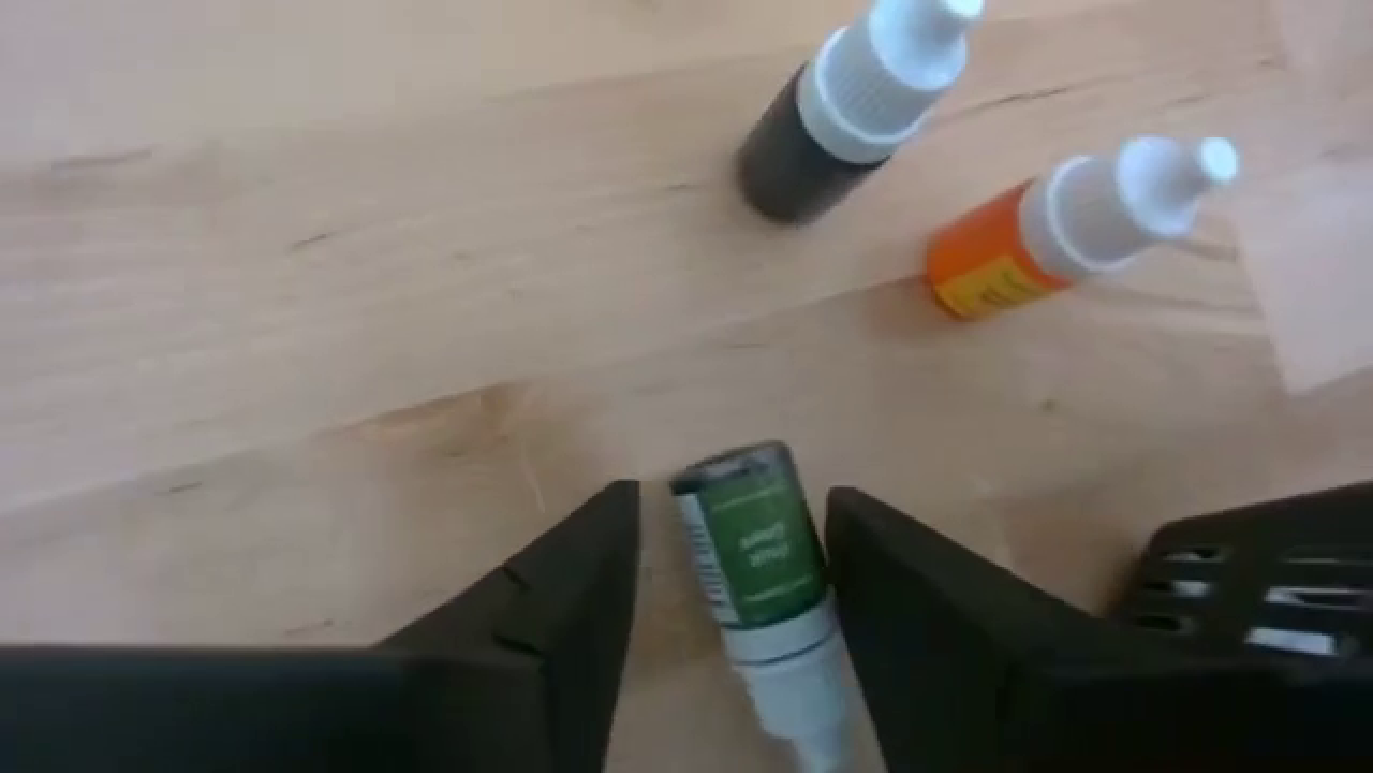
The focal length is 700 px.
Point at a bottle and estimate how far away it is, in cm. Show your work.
Location: (1065, 228)
Endpoints: (1063, 164), (1101, 271)
Size in the image = sqrt((1101 - 1063)**2 + (271 - 164)**2) = 114 px
Physical size ~ 1.6 cm
Distance from the camera = focal length * physical size / size in the image = 700 * 1.6 / 114 = 9.8 cm
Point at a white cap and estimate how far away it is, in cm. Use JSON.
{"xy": [1112, 205], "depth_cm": 8.8}
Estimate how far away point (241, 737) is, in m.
0.034
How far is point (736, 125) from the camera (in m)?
0.115
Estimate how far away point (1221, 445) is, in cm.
13.4
